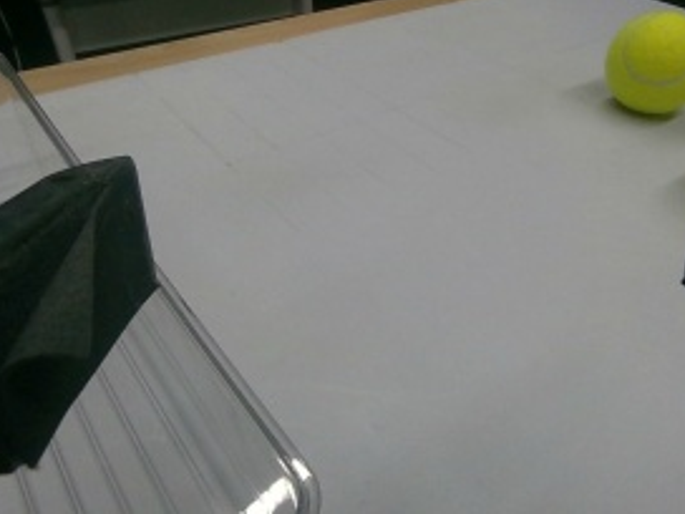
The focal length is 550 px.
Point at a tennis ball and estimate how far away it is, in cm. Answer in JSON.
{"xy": [661, 54], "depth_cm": 33.9}
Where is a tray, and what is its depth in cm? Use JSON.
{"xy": [169, 444], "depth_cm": 17.5}
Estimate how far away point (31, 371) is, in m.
0.06
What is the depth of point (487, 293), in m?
0.24
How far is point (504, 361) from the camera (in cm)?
20.8
